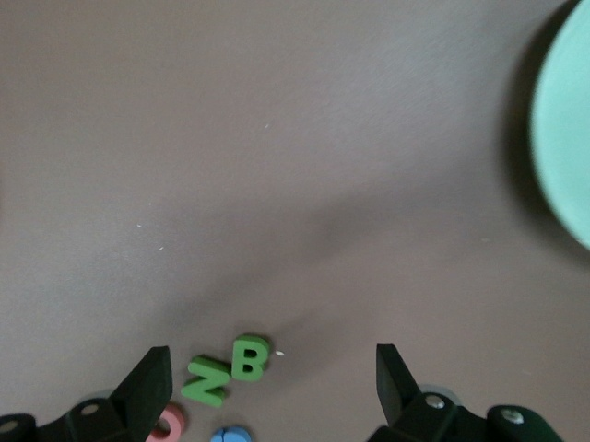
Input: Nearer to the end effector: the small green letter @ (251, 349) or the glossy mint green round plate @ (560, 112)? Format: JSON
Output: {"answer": "small green letter"}
